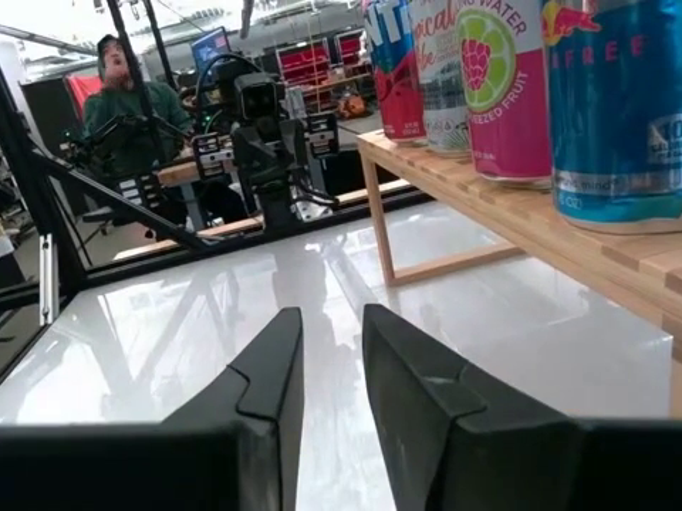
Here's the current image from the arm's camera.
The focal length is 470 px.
gripper has to go right for the red can at (392, 56)? Reply YES or NO.
YES.
how much to move the arm left or right and up or down so it lines up with the white can at (439, 23)
In inches, please.
Correction is 3.0 in to the right and 3.4 in up.
you need to point at the red can at (392, 56) - up or down in your camera picture?
It has to go up to point at the red can at (392, 56).
